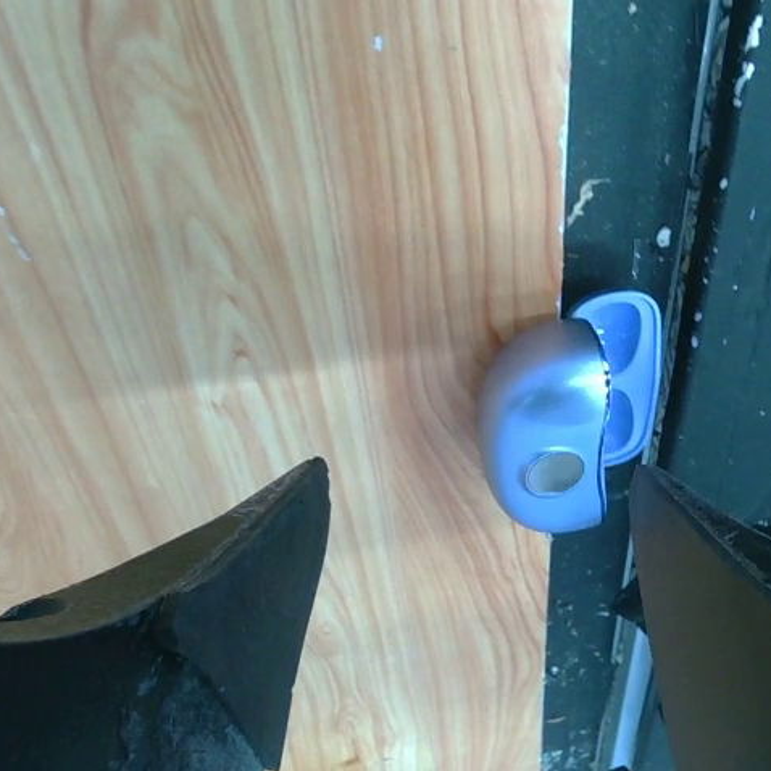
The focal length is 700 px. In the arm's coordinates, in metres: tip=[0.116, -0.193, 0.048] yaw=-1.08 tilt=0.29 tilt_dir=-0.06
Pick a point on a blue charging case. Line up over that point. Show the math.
Blue charging case: pixel (570, 387)
Where the gripper would land: (454, 361)
Gap right in the image ≈ 0.025 m
Gap up in the image ≈ 0.006 m (measured in the arm's xy plane; from this camera angle, the point appears below the landing spot)
Image right, in the arm's axes = (cos(yaw), sin(yaw)) = (cos(-1.08), sin(-1.08)) = (0.471, -0.882)
Image up, in the arm's axes = (-sin(yaw), cos(yaw)) = (0.882, 0.471)
Move = gap right × image right + gap up × image up = 0.025 × (0.471, -0.882) + 0.006 × (0.882, 0.471) = (0.017, -0.019) m
New position = tip + move = (0.116, -0.193) + (0.017, -0.019) = (0.133, -0.212) m
Distance to move = √(0.017² + (-0.019)²) = 0.025 m
Lined up to begin with (within 0.02 m)? 0.025 ≥ 0.02, so no
